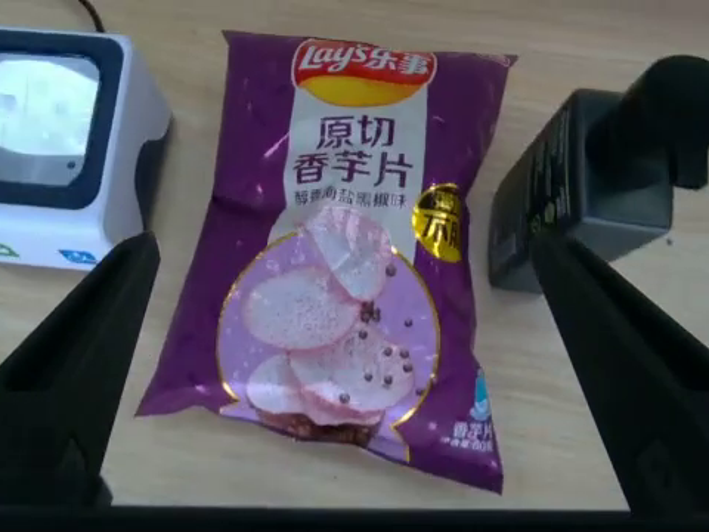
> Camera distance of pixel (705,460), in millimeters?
73 mm
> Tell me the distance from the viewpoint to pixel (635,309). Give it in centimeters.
9.6 cm
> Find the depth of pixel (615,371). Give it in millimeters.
93 mm
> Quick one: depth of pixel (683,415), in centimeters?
7.7 cm
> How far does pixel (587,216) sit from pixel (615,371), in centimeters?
12.1 cm
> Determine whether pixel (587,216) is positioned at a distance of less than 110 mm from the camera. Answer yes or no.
No
